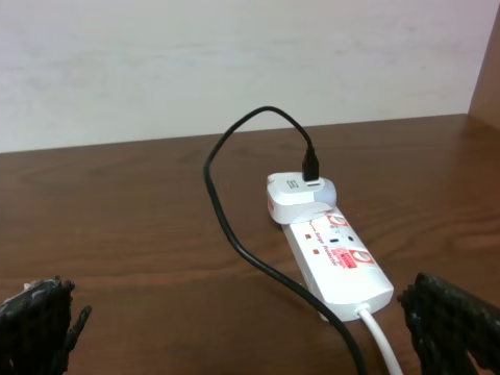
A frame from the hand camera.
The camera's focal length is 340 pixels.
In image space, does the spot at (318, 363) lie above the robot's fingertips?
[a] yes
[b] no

[b]

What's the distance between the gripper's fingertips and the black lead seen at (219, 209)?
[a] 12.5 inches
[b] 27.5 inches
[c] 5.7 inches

[a]

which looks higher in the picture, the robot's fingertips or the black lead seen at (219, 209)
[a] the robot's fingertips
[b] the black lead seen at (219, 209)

[b]

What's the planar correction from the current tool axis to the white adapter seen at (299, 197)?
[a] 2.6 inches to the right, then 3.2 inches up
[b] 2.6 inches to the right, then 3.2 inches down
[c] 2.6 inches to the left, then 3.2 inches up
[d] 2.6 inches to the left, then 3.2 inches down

[b]

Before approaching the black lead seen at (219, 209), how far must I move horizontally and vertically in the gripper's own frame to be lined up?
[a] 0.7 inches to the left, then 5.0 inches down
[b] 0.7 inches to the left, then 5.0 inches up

[a]

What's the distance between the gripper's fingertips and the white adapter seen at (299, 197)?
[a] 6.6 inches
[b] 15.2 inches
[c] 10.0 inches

[c]

